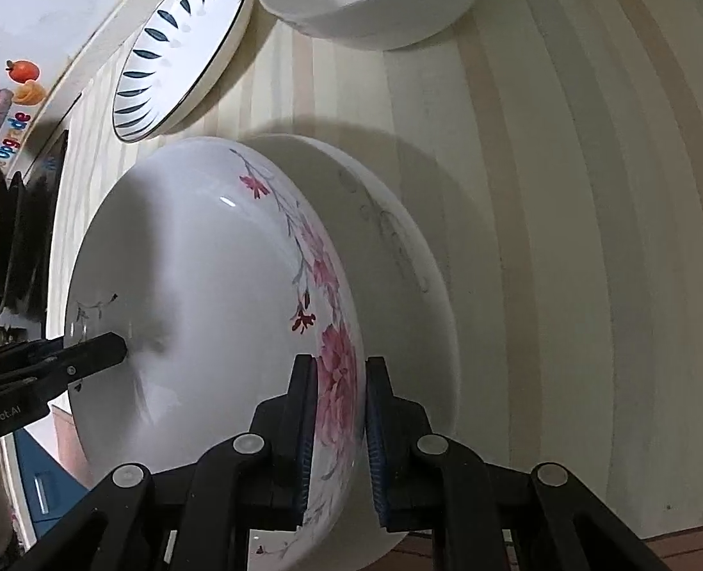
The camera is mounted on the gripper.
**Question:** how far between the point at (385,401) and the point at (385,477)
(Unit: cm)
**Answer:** 2.5 centimetres

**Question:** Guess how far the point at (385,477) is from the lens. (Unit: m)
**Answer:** 0.072 metres

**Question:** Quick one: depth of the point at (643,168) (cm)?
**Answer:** 11.4 centimetres

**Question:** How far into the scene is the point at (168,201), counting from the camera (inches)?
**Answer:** 6.9 inches

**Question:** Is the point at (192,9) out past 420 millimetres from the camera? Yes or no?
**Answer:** No

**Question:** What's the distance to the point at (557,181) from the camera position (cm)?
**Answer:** 13.3 centimetres

